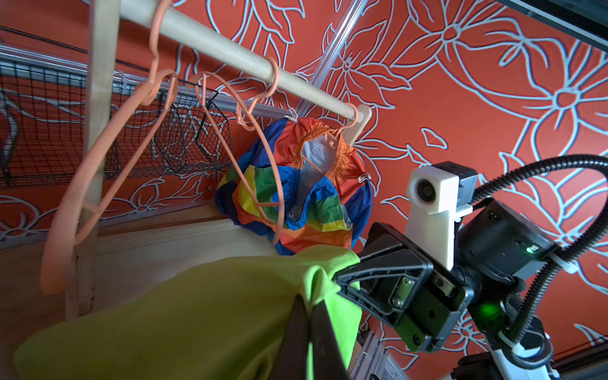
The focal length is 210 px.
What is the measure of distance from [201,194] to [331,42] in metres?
0.695

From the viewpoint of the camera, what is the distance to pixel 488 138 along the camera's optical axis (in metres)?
0.587

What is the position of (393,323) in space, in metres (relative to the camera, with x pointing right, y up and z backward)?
(0.080, -0.122, -0.198)

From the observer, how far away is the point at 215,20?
0.447 m

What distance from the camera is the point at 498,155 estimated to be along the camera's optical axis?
57.9cm

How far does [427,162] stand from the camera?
0.673 m

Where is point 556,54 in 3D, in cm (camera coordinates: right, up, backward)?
(59.3, 28.8, -50.5)

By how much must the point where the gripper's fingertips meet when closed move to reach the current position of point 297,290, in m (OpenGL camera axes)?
(-0.005, 0.005, -0.002)

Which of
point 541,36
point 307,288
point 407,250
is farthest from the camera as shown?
point 541,36

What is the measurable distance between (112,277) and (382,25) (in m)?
1.024

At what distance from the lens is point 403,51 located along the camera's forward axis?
2.262 feet

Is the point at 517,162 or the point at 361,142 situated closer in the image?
the point at 517,162

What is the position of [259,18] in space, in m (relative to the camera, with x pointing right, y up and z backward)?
(-0.116, 0.375, -0.514)

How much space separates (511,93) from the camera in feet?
1.822

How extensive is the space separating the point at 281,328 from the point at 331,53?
878mm

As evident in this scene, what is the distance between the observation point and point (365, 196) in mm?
575

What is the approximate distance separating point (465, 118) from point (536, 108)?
144 mm

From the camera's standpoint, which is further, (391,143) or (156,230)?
(391,143)

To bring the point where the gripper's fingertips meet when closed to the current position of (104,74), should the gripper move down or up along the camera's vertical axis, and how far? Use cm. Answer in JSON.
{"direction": "up", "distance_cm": 15.0}

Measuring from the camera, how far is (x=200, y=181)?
2.430 feet

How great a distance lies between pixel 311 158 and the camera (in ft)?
2.061

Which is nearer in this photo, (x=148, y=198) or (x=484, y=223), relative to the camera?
(x=484, y=223)

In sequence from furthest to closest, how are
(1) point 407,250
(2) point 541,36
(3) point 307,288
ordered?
(2) point 541,36 > (1) point 407,250 > (3) point 307,288

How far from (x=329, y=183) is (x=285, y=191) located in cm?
13.9

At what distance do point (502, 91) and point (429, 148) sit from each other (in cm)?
21.1

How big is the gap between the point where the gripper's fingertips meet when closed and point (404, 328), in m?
0.160

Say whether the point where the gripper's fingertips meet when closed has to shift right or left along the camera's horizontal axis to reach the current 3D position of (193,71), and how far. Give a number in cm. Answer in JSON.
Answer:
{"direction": "left", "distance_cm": 24.7}
